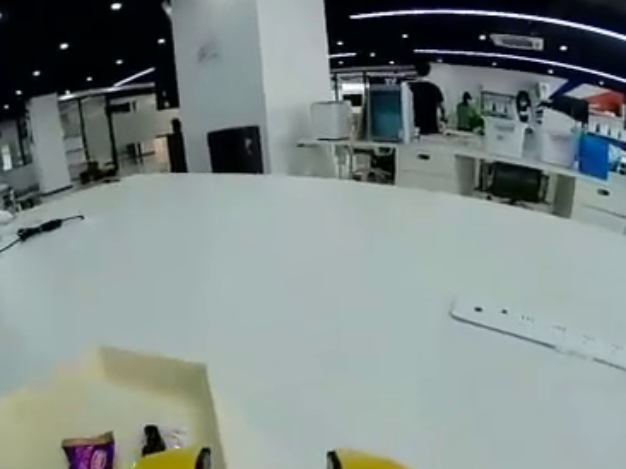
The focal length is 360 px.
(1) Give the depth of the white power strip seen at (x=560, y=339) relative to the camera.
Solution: 31.1 centimetres
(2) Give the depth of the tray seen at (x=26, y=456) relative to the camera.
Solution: 16.6 centimetres
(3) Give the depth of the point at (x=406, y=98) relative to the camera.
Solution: 213.5 centimetres
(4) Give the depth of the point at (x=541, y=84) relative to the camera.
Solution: 526.5 centimetres
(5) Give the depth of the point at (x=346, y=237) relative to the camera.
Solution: 61.1 centimetres
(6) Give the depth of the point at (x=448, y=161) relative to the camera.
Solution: 210.7 centimetres
